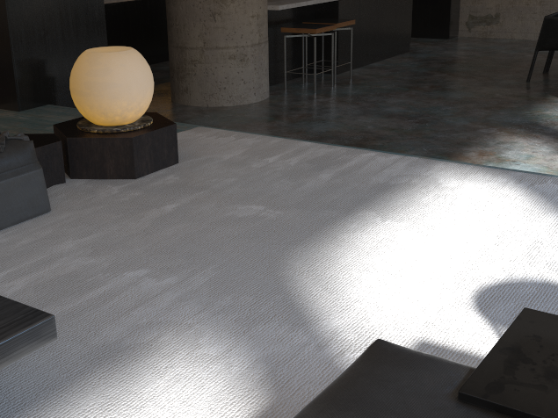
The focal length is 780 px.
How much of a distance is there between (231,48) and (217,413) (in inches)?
244

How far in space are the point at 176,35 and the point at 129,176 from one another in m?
4.22

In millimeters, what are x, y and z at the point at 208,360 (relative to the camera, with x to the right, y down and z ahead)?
(-212, 456, 2345)

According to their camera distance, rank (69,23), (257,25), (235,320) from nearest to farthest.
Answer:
1. (235,320)
2. (69,23)
3. (257,25)

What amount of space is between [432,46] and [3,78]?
7677mm

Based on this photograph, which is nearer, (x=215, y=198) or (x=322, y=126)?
(x=215, y=198)

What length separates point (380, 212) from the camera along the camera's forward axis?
3.55 m

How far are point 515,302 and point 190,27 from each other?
5.83 m

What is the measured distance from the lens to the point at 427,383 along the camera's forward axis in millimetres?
1534

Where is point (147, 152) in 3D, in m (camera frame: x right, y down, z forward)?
(-0.71, -0.30, 4.14)

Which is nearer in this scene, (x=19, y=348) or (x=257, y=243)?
(x=19, y=348)

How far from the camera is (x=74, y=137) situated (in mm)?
4052

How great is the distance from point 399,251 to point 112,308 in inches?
45.8

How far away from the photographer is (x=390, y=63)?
1044cm

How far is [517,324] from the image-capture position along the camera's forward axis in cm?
174

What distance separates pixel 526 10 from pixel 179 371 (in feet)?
37.1

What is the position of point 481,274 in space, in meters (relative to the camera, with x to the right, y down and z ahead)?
(0.74, 0.24, 2.92)

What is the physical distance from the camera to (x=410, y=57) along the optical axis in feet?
35.8

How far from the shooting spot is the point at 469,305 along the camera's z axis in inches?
106

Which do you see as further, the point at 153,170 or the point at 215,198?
the point at 153,170

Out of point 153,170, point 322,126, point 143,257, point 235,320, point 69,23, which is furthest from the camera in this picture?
point 322,126

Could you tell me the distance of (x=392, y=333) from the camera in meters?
2.51

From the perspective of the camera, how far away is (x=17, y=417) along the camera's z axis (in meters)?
2.06
